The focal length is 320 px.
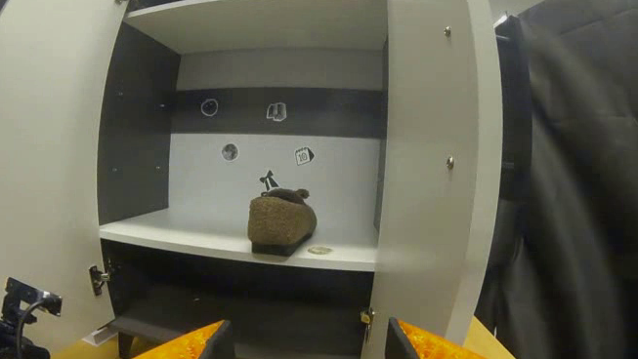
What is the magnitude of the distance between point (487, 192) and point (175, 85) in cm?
74.3

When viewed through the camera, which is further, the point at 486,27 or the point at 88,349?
the point at 88,349

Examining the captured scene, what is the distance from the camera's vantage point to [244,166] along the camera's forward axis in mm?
685

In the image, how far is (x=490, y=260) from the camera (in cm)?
97.1

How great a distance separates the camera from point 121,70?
461 mm

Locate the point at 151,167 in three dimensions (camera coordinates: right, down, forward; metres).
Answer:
(-0.366, -0.035, 0.617)

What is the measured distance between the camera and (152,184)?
2.058 ft

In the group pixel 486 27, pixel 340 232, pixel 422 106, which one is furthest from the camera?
pixel 340 232

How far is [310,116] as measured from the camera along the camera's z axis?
26.23 inches

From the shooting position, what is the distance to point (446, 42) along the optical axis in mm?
176

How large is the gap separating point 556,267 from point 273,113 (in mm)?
940

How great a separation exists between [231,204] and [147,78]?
1.228 feet

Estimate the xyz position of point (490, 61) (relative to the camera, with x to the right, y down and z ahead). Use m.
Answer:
(0.089, -0.070, 0.133)

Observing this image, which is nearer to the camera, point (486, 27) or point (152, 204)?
point (486, 27)

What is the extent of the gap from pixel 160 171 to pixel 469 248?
2.237 feet

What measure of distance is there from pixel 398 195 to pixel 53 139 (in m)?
0.474

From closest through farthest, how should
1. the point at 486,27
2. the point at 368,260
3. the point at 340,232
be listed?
the point at 486,27 < the point at 368,260 < the point at 340,232

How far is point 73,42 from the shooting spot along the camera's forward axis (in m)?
0.316

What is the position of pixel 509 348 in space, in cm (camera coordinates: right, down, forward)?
(69.3, 67.2, 80.1)

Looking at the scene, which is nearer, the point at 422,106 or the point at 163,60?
the point at 422,106

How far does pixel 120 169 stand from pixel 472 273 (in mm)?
585

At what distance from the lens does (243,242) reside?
467mm

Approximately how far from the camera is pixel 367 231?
1.894ft
